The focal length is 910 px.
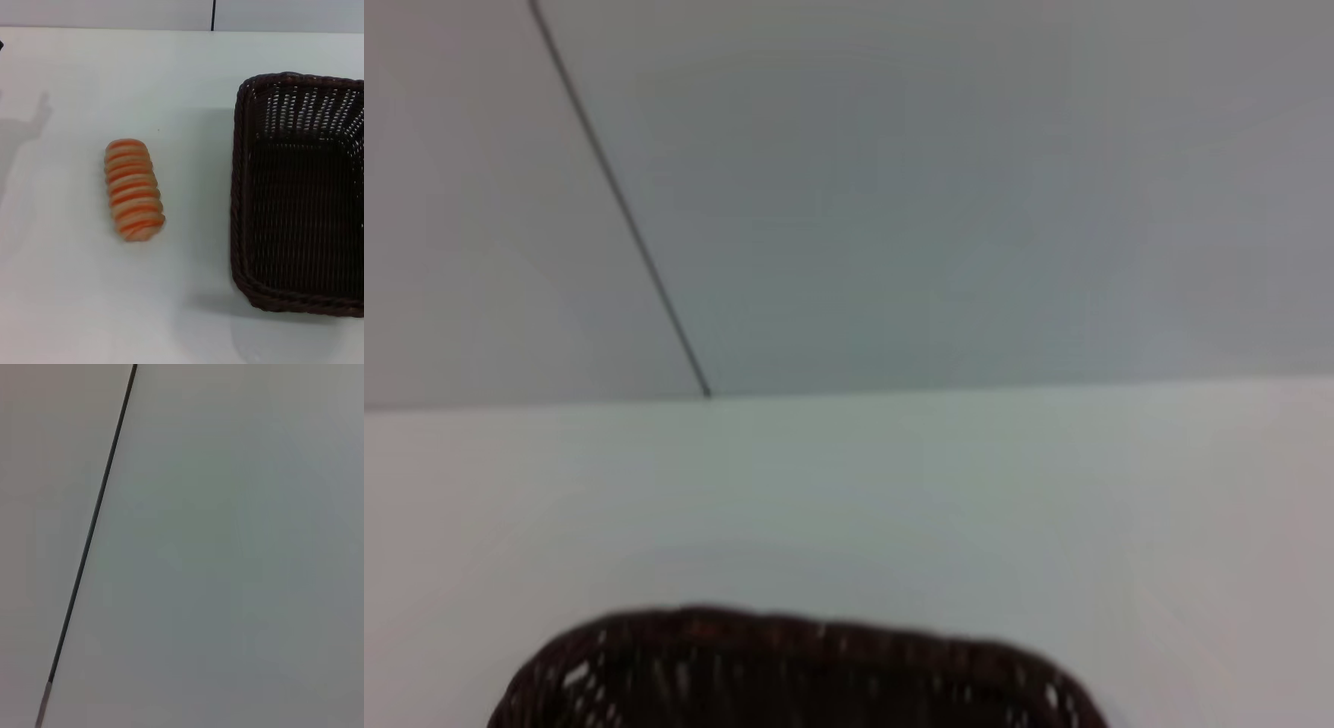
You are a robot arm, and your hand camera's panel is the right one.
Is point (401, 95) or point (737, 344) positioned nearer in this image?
point (401, 95)

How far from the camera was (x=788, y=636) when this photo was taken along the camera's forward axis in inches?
12.16

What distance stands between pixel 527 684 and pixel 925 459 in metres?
0.24

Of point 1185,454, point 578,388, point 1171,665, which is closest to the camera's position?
point 1171,665

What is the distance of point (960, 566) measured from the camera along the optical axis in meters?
0.44

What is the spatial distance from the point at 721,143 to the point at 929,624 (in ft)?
0.79

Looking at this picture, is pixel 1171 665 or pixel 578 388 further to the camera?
pixel 578 388

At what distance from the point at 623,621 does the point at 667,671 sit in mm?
24

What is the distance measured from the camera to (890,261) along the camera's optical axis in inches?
18.13

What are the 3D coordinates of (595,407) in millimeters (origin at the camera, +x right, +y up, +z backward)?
(-164, -25, -572)

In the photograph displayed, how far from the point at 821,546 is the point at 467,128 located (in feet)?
0.86

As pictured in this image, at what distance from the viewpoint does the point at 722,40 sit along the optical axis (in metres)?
0.38

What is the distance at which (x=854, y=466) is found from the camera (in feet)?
1.62

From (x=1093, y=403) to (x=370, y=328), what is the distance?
423 mm

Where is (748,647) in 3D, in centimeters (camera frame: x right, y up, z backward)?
(-3.7, -9.5, -31.0)

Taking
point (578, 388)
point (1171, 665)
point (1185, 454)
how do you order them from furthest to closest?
point (578, 388) → point (1185, 454) → point (1171, 665)

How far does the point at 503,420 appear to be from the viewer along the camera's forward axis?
578 mm

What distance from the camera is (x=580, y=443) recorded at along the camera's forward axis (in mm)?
549

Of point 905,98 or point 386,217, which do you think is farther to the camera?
point 386,217

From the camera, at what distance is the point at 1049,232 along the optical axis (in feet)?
1.43

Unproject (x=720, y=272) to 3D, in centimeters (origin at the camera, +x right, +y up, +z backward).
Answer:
(-7.3, 4.9, -48.0)

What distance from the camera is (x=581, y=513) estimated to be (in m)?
0.51

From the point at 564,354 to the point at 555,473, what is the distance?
0.231ft
